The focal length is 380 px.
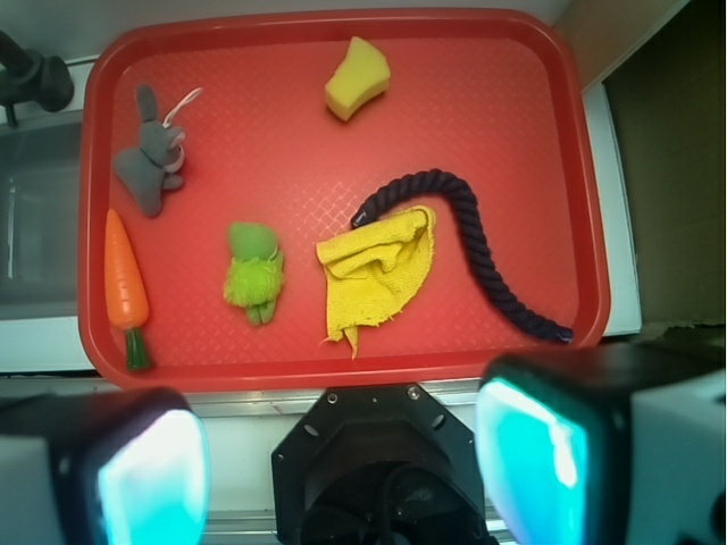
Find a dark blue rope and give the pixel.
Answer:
[478, 252]

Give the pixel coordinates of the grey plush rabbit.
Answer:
(151, 160)

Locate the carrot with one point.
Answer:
(124, 279)

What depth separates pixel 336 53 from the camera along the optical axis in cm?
29.8

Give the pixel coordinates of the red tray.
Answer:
(487, 81)

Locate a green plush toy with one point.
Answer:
(256, 273)

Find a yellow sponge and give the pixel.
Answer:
[357,78]
